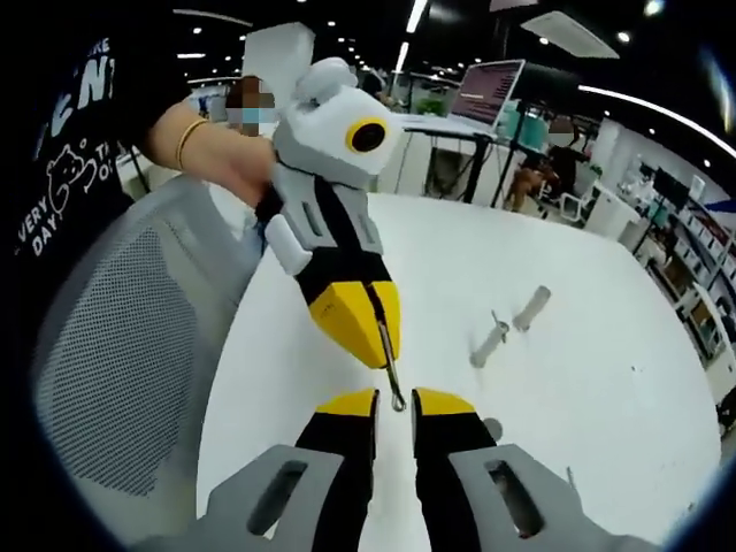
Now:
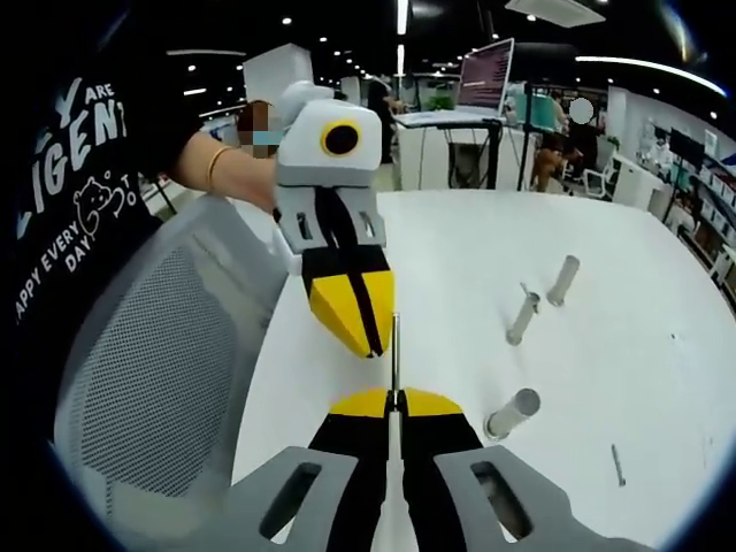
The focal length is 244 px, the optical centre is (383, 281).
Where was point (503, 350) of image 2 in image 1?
[466, 371]
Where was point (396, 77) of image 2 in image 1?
[392, 73]
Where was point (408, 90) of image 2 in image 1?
[402, 88]
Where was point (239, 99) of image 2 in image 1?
[235, 70]
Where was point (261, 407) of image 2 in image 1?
[223, 410]
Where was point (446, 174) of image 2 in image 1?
[424, 179]
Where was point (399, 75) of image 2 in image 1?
[396, 72]
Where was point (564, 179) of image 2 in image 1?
[540, 199]
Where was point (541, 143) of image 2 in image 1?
[523, 161]
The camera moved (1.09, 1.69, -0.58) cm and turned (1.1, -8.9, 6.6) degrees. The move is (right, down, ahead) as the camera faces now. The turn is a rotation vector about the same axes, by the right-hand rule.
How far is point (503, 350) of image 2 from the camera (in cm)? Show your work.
Same point in image 1: (466, 371)
Lens distortion: too large to triangulate
Depth by eye ≈ 21.7 cm
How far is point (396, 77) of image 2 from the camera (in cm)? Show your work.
Same point in image 1: (392, 73)
Lens distortion: too large to triangulate
Depth by eye ≈ 355.7 cm
